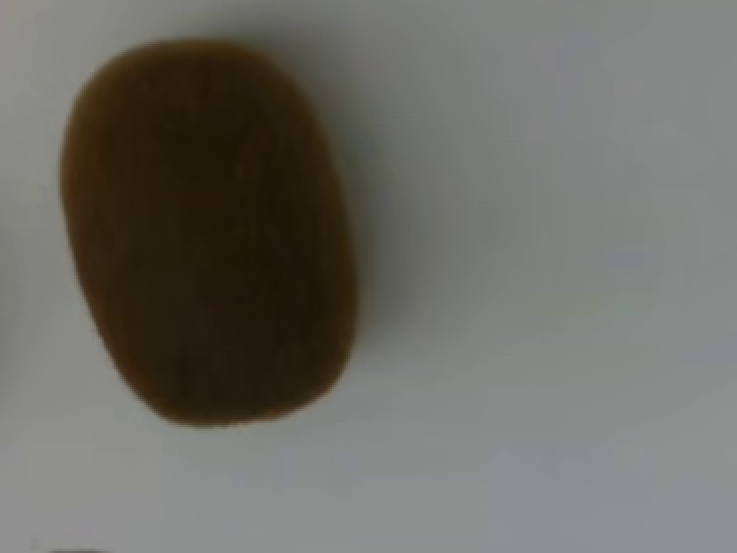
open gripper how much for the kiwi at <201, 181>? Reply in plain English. Around 0.057 m across.
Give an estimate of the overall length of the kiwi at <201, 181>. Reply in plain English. Approximately 0.082 m.
